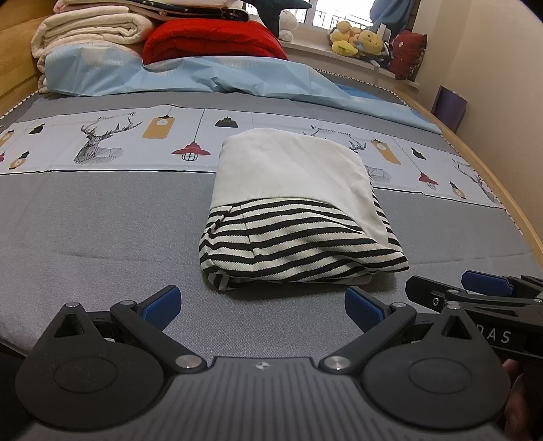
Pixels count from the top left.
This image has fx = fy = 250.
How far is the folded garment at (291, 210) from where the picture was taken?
311 mm

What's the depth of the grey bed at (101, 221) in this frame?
341 mm

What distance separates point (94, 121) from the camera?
557 mm

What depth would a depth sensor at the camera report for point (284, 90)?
803 mm

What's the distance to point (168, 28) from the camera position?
687 mm

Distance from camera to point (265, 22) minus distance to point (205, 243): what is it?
572 mm

